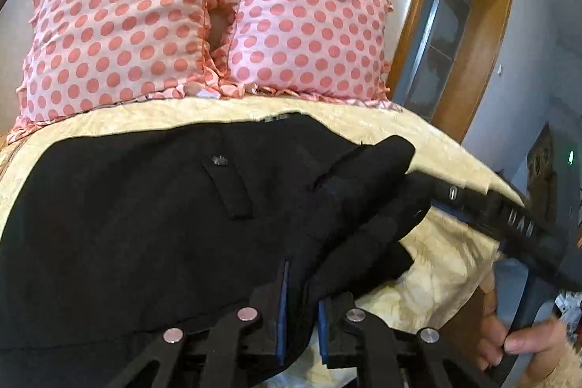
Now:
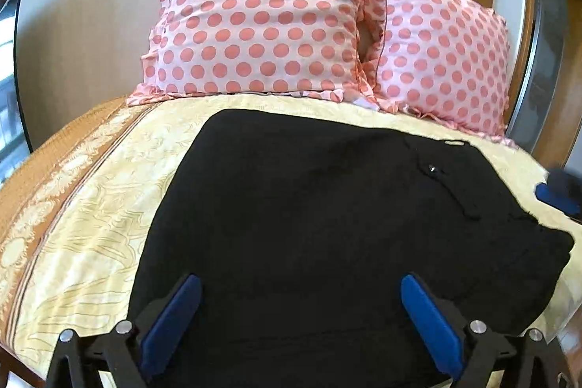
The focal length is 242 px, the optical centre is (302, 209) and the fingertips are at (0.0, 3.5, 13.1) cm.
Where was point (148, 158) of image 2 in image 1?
[9, 203]
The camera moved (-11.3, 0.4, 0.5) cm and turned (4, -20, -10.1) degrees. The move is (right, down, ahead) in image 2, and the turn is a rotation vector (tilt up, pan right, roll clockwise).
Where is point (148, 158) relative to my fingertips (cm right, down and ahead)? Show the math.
In image 1: (9, 203)
Lens distortion: too large to triangulate
Estimated depth ≈ 21.4 cm
Right of the camera ≈ -16.3 cm
Down from the camera ≈ -5.3 cm
Offset = (right, down, depth) - fingertips = (-16.3, -5.3, 21.4) - (0.0, 3.5, 13.1) = (-16.3, -8.8, 8.3) cm
Would the fingertips close on that exact spot? no
